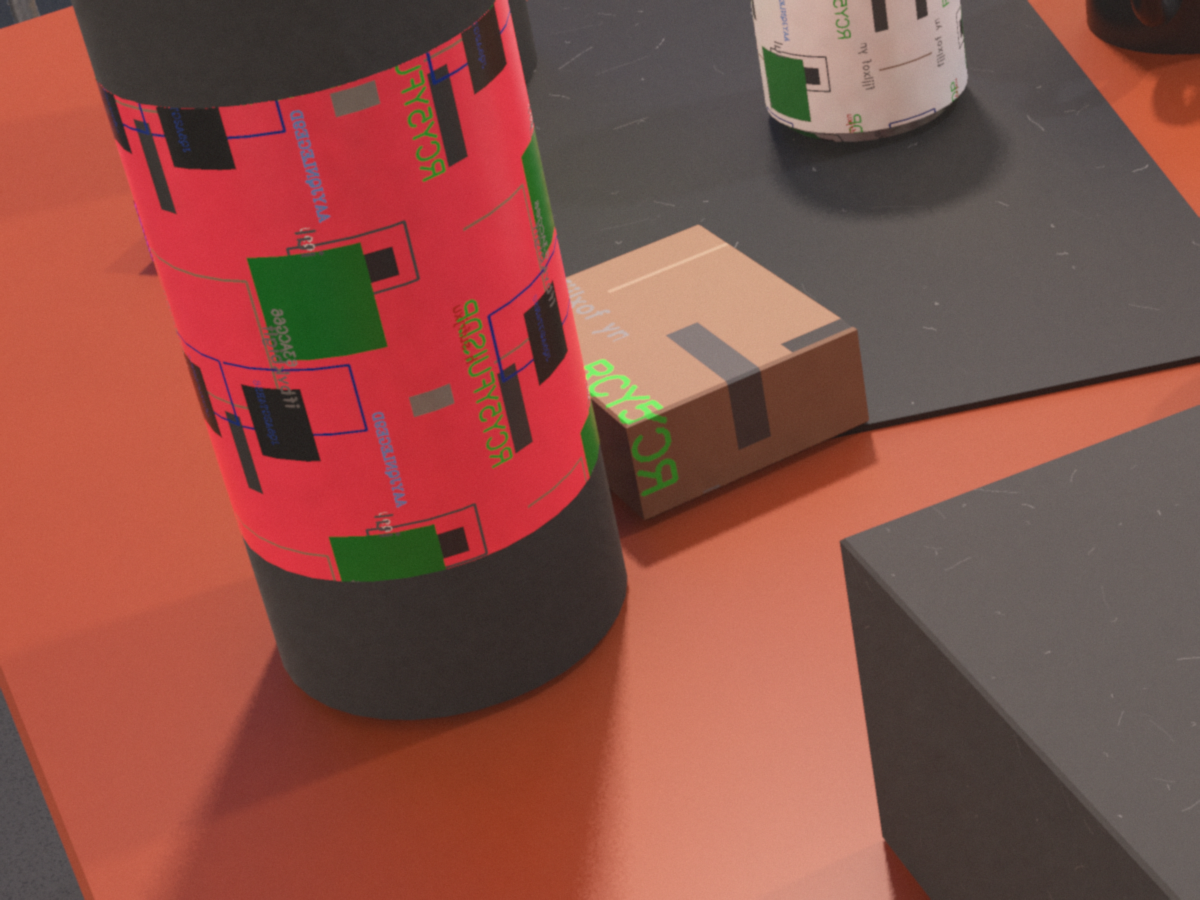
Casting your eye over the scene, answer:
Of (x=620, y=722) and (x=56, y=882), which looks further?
(x=56, y=882)

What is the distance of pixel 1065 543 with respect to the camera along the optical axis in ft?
1.300

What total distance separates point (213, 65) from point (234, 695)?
0.567 feet

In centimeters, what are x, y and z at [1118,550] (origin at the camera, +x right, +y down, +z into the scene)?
(9.3, 1.8, 39.2)

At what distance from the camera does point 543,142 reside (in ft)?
2.530

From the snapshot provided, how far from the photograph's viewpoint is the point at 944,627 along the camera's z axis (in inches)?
15.04

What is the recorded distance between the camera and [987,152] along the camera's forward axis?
703mm

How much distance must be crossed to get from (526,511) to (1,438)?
24.0 centimetres

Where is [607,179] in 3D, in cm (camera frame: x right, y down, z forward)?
(0.3, -9.1, 73.6)

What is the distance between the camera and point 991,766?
37.4 cm

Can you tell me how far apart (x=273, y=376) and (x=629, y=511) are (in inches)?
5.33

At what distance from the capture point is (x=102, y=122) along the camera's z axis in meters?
0.869

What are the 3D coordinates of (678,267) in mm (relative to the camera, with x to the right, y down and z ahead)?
(22, -51, 610)

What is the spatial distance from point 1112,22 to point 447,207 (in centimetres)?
38.4

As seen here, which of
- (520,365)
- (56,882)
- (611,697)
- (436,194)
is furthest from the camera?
(56,882)

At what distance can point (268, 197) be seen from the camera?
0.437 metres

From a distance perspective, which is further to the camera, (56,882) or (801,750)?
(56,882)

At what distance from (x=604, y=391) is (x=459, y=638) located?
0.092 m

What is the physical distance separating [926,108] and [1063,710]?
0.393m

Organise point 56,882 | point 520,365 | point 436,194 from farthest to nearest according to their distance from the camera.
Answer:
1. point 56,882
2. point 520,365
3. point 436,194

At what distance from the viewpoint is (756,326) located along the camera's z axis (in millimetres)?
574

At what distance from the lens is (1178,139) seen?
0.692 metres
